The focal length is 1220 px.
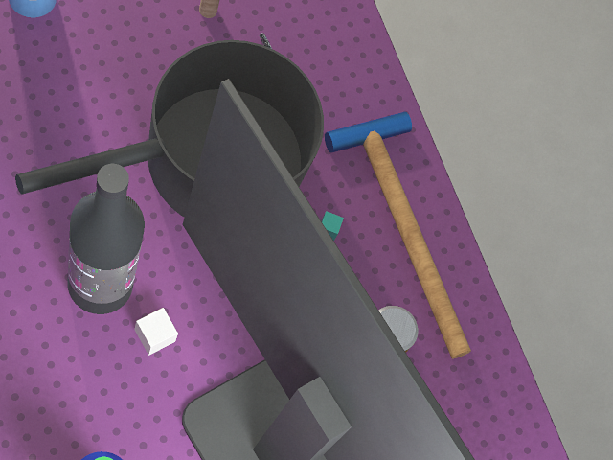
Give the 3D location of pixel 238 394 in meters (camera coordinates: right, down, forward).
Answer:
(-0.078, 0.187, 1.396)

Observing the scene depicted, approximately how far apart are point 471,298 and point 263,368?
280 millimetres

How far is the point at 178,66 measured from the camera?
143.5 centimetres

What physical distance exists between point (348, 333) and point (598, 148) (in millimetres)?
1540

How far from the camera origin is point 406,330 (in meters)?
1.33

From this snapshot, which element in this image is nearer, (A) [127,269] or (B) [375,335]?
(B) [375,335]

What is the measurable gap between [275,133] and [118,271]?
13.35 inches

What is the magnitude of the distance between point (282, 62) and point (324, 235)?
51.8 centimetres

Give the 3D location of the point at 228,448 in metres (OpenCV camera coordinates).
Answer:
(-0.087, 0.244, 1.371)

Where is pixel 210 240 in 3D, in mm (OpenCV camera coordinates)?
(-98, 10, 1248)

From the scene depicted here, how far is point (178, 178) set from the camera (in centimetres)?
139.1

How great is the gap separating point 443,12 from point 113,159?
4.273ft

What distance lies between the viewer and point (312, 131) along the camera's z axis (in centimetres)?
147.0

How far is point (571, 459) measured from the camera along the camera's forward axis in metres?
2.19

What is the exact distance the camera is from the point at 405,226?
1501 mm

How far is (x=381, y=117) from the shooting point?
1.58 m

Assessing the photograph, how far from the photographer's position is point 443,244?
1.53 metres

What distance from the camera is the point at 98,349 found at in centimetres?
139.3

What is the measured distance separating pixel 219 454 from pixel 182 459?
4.2 cm
